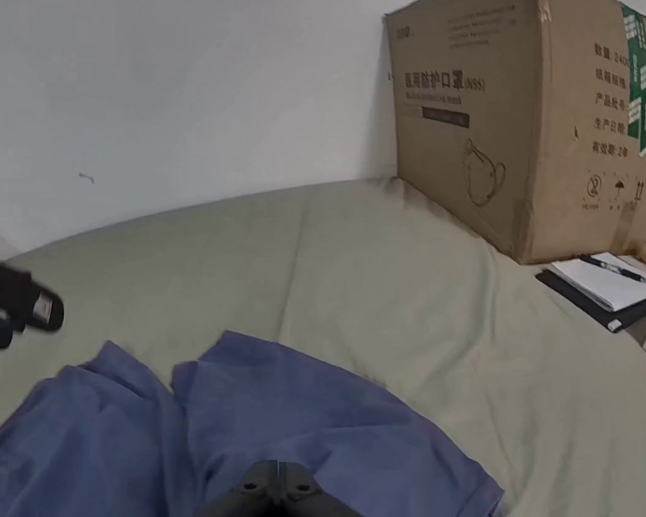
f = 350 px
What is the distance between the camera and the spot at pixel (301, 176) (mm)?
Approx. 1043 millimetres
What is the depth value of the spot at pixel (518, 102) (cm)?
Approx. 48.8 centimetres
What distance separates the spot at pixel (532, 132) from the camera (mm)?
Approx. 475 millimetres
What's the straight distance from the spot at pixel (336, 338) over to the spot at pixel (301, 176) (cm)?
Approx. 73.0 centimetres
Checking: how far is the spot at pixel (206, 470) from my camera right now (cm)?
Approx. 20.9 centimetres
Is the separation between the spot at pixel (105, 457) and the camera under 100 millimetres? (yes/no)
No
